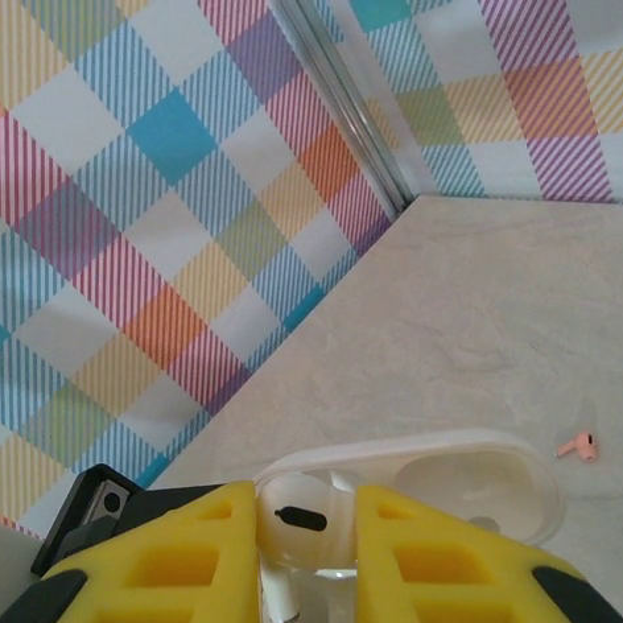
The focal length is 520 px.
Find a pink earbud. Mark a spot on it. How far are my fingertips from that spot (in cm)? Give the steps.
Where the fingertips would meet: at (307, 514), depth: about 9.3 cm
Pink earbud: at (582, 442), depth: about 39.8 cm
Forward = object depth - fingertip depth = 39.8 - 9.3 = 30.5 cm
Right of the fingertips: about 21.8 cm
Down from the fingertips: about 6.1 cm
Total distance = sqrt(forward^2 + right^2 + down^2) = sqrt(30.5^2 + 21.8^2 + 6.1^2) = 38.0 cm
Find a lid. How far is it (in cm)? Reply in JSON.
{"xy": [482, 475], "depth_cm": 8.9}
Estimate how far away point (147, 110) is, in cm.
63.2
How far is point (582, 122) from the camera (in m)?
0.549
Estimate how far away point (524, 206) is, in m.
0.655
